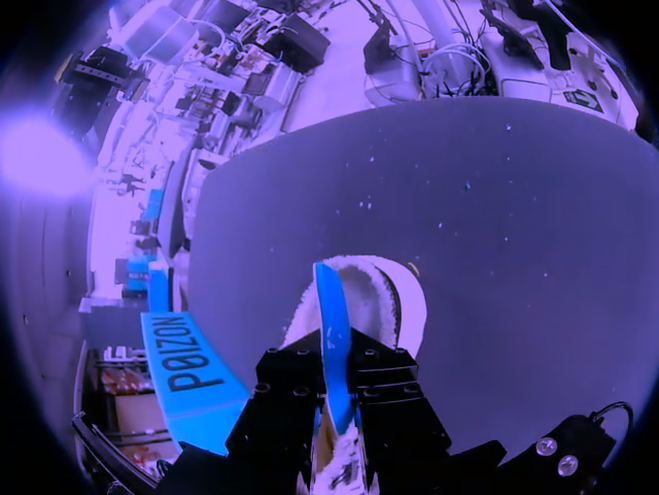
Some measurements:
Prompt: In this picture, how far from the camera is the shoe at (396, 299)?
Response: The photo places the shoe at (396, 299) at a depth of 4.4 inches.

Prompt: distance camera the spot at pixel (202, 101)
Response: The camera is separated from the spot at pixel (202, 101) by 95.3 inches.

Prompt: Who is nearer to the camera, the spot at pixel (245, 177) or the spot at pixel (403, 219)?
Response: Of the spot at pixel (403, 219) and the spot at pixel (245, 177), the one nearer the lens is the spot at pixel (403, 219).

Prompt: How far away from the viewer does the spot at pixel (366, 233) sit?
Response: Seen from the camera, the spot at pixel (366, 233) lies at a depth of 7.1 inches.

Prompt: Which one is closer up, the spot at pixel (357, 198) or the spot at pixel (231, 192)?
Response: The nearer to the camera, of the spot at pixel (357, 198) and the spot at pixel (231, 192), is the spot at pixel (357, 198).

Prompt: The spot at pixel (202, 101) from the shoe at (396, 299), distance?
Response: The distance from the spot at pixel (202, 101) to the shoe at (396, 299) is 160.1 inches.

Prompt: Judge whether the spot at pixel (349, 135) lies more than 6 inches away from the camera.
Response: yes

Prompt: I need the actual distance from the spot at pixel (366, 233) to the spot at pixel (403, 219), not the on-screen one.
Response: Taking depth into account, the spot at pixel (366, 233) and the spot at pixel (403, 219) are 1.4 inches apart.

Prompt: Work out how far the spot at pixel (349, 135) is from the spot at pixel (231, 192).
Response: Measured in 3D, the distance from the spot at pixel (349, 135) to the spot at pixel (231, 192) is 10.6 inches.

